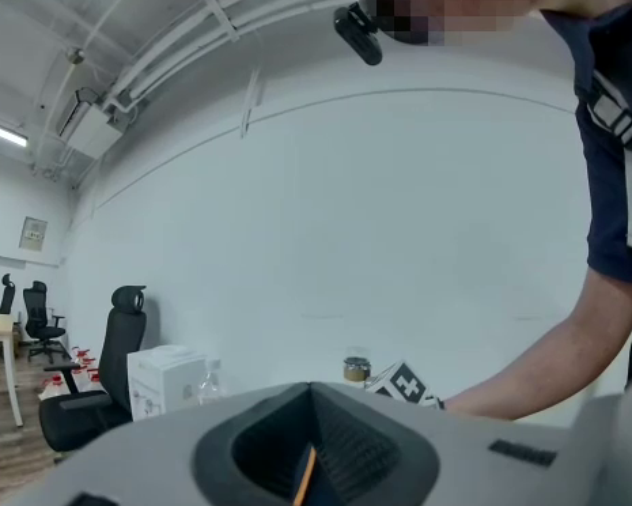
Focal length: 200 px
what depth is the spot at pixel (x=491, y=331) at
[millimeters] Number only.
550
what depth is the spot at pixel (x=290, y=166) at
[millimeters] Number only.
952
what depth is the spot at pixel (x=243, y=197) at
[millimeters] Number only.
991
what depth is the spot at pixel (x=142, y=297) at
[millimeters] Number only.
967
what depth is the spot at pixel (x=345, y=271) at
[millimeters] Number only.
752
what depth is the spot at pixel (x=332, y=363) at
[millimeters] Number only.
676
